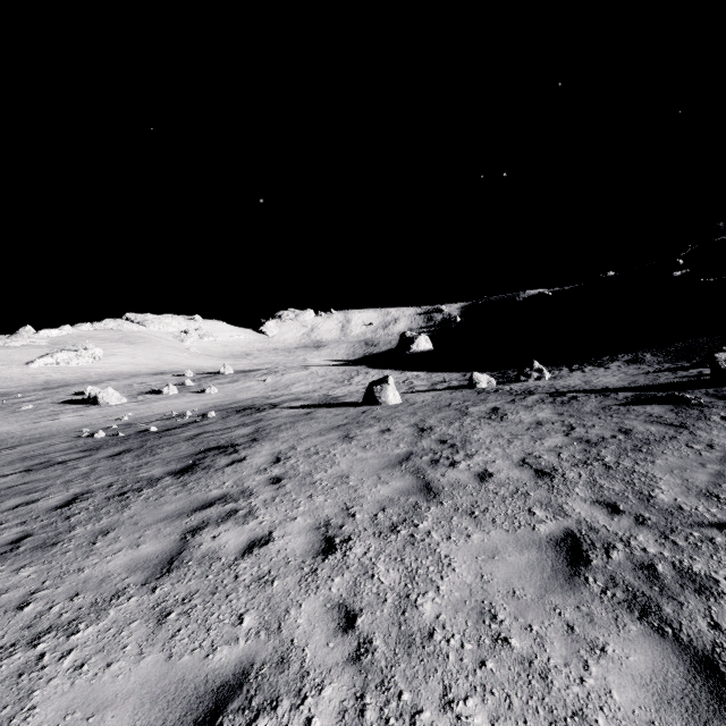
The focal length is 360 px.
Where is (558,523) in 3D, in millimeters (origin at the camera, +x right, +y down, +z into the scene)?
(2712, 2225, 5031)

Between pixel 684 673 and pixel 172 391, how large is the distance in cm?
3237

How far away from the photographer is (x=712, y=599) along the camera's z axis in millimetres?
3537

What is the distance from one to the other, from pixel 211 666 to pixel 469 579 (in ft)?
8.97

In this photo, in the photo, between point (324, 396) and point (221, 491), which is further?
point (324, 396)

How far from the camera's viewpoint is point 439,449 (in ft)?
27.9

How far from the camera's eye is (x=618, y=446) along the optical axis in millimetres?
7477

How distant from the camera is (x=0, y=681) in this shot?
326 cm

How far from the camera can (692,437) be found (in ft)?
24.2

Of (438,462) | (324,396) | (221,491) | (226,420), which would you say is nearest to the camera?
(221,491)

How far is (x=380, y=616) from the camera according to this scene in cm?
371

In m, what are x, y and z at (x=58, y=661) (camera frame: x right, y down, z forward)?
(-2.87, 2.81, 3.42)

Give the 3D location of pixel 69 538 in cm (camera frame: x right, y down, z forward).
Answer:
(-466, 279, 577)

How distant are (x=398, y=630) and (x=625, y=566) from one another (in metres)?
2.70

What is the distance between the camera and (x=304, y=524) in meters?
5.64

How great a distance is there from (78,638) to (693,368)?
20958 millimetres

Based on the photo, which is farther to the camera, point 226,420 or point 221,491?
point 226,420

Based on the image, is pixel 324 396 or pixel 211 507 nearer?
pixel 211 507

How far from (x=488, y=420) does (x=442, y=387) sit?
12136 millimetres

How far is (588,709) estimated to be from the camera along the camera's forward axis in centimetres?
271

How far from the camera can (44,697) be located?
3.08 metres

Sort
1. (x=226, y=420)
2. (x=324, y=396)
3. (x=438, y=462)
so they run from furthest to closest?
1. (x=324, y=396)
2. (x=226, y=420)
3. (x=438, y=462)

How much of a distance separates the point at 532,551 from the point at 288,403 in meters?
16.7
